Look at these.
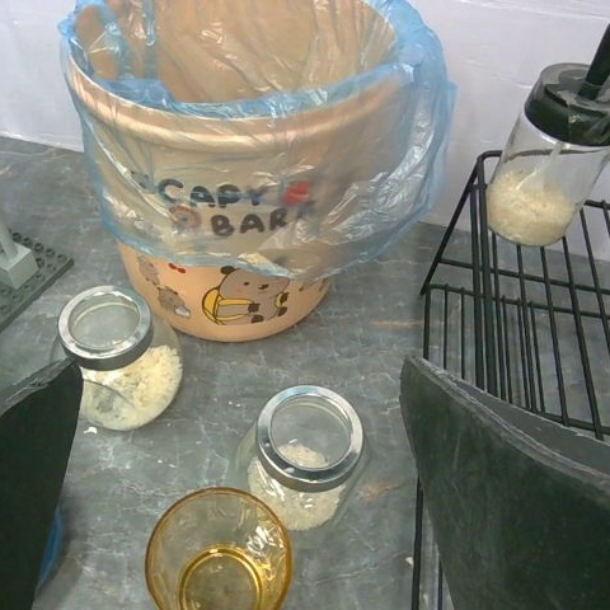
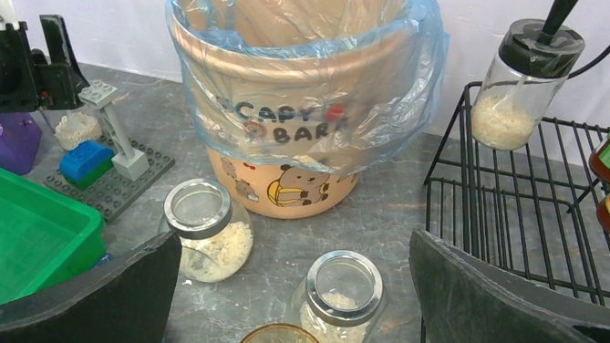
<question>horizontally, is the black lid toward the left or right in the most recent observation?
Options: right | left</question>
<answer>right</answer>
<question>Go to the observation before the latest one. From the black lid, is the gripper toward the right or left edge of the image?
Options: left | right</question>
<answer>left</answer>
